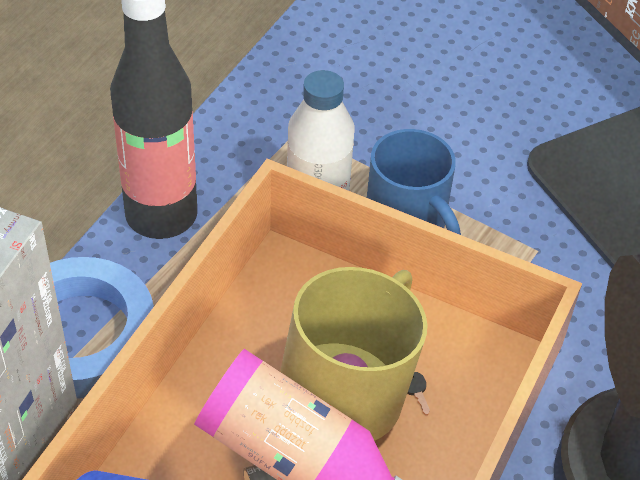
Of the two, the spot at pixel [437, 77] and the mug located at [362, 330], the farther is the spot at pixel [437, 77].
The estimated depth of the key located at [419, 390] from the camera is 35.9 in.
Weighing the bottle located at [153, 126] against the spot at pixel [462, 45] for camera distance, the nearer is the bottle located at [153, 126].
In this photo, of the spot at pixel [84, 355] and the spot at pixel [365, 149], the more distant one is the spot at pixel [365, 149].
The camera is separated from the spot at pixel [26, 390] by 31.0 in.
